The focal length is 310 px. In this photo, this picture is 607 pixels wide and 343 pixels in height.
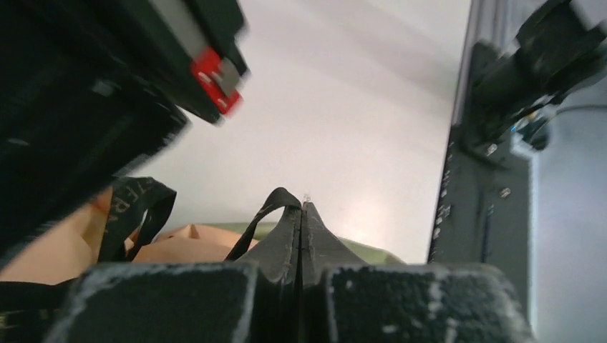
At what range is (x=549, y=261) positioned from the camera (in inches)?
13.71

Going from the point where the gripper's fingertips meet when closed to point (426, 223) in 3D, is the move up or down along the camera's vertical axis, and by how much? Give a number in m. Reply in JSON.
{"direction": "down", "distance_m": 0.035}

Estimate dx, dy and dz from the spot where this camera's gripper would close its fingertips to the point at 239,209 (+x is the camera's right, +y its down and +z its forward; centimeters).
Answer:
(-5.6, 1.5, 11.9)

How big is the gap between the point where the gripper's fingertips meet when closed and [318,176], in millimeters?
154

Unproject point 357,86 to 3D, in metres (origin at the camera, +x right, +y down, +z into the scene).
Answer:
(0.061, -0.101, 0.358)

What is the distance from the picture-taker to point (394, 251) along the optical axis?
0.298m

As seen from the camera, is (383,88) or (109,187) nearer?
(109,187)

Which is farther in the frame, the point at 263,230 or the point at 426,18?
the point at 426,18

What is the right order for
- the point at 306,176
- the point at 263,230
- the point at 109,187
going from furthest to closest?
the point at 306,176 → the point at 263,230 → the point at 109,187

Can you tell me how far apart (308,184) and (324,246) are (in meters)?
0.205

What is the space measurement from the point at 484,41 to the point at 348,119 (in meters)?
0.292

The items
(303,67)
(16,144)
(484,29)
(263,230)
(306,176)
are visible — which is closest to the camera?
(16,144)

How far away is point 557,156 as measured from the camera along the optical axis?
0.419 meters

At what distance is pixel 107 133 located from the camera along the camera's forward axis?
78 millimetres

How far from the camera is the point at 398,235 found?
0.306 m

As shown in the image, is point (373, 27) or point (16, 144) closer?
point (16, 144)

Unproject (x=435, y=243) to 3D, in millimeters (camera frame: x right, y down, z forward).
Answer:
(134, 73, 315)

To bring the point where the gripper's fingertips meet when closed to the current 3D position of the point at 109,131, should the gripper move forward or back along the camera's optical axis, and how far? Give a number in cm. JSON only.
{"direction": "back", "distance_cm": 7.1}

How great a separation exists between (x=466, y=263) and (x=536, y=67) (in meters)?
0.214

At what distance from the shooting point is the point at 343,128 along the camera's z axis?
0.331 meters

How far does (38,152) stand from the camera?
70mm

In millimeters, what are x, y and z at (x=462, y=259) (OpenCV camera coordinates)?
(162, 90, 315)

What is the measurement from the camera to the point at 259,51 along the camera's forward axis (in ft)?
1.094

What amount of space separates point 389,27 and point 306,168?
249 millimetres

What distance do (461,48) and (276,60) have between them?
0.936ft

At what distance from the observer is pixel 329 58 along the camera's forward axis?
0.361 meters
